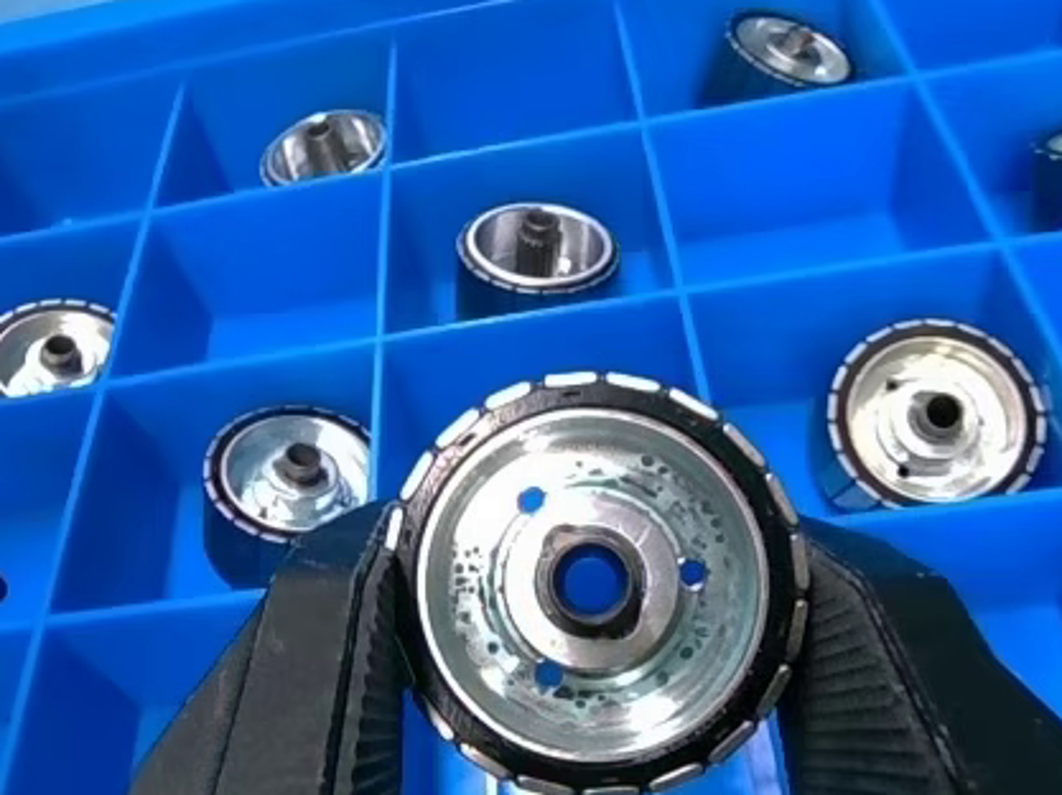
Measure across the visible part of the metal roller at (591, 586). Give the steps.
Real size ≈ 3.6 cm
Endpoints: (416, 611), (807, 556)
Size in the image = sqrt((807 - 416)^2 + (611 - 556)^2) = 395 px
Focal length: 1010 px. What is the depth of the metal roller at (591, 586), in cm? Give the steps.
Depth = focal length * real size / size in the image = 1010 * 3.6 / 395 = 9.2 cm
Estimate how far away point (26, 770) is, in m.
0.145
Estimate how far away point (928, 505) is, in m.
0.146
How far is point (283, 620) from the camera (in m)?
0.078
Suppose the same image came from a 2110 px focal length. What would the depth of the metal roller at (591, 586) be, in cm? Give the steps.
Depth = focal length * real size / size in the image = 2110 * 3.6 / 395 = 19.2 cm
